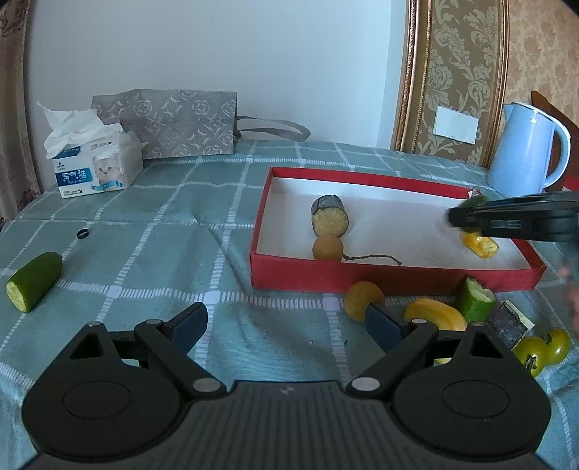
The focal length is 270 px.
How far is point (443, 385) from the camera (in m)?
0.053
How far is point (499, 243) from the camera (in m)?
0.277
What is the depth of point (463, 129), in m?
0.657
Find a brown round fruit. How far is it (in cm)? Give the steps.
Pixel: (328, 247)
Endpoints: (312, 246), (343, 249)
Span in pixels = sqrt((343 - 312)**2 + (249 - 246)**2) = 31 px
Real span ~ 2.6 cm
Depth = focal length * real span / span in pixels = 270 * 2.6 / 31 = 22.6 cm
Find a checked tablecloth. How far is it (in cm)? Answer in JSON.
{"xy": [152, 231], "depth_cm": 26.2}
